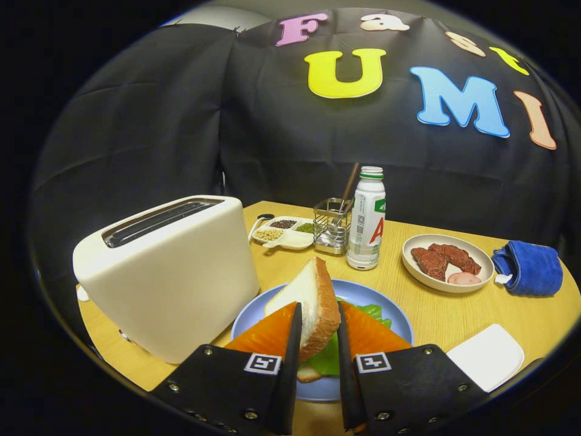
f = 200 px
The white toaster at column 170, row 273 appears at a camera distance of 5.8in.
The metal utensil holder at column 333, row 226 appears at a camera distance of 15.7in.
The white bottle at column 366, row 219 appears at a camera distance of 11.9in.
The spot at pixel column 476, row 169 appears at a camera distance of 15.7in.
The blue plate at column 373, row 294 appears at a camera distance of 9.2in.
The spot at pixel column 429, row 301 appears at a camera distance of 9.0in.
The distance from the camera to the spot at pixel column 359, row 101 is 20.7in.
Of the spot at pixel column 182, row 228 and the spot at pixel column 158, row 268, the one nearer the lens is the spot at pixel column 158, row 268.
